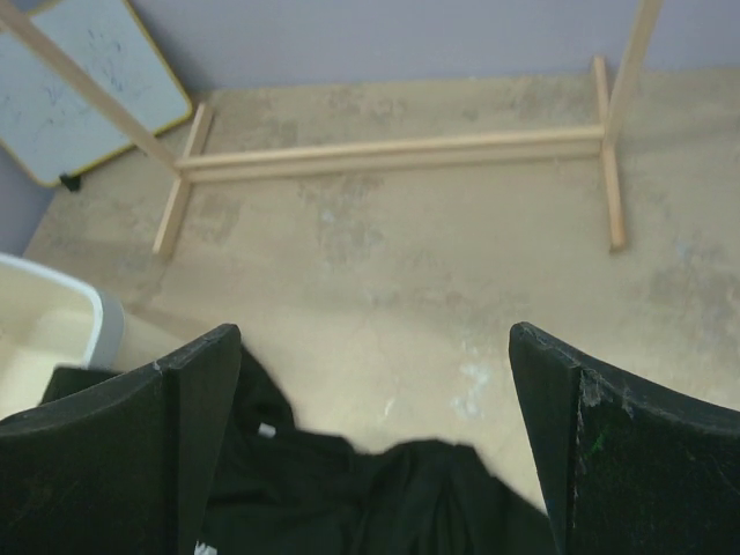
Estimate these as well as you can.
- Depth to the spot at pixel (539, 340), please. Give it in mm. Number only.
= 125
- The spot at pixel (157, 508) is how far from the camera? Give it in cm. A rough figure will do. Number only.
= 9
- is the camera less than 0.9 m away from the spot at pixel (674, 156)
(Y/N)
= Y.
